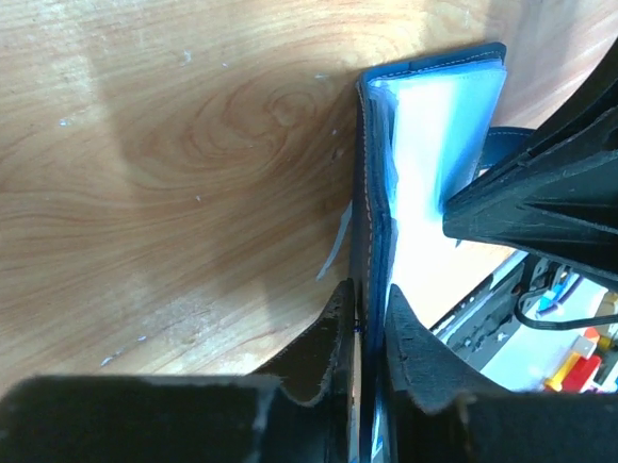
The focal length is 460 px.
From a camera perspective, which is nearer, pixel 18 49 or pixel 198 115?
pixel 18 49

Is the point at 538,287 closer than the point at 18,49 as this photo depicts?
No

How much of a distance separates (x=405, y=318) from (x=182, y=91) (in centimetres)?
7.3

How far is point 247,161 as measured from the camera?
130 mm

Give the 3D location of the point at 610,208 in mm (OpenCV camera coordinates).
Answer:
(112, -9, 157)

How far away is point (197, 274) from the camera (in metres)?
0.136

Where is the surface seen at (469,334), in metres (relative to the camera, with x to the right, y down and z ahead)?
(0.119, 0.077, 0.329)

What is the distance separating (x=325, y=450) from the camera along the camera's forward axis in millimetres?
51

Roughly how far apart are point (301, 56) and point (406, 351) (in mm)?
82

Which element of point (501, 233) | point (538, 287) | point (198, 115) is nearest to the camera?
point (198, 115)

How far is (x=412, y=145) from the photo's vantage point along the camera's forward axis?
6.48 inches

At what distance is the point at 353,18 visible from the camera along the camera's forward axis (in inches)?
5.13

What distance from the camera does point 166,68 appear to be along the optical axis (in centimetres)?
10.5

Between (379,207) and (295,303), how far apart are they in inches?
3.36

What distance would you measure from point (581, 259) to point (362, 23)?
124 millimetres

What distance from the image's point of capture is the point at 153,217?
0.392 feet

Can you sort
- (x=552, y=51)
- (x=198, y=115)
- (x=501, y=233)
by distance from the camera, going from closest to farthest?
(x=198, y=115) < (x=501, y=233) < (x=552, y=51)

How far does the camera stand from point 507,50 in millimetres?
190

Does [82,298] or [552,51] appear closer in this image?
[82,298]

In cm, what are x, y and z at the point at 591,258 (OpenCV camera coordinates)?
(11.3, 1.1, 17.0)

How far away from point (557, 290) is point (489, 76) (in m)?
0.370

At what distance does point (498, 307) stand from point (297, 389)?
31.8 cm

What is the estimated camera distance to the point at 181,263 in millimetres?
131
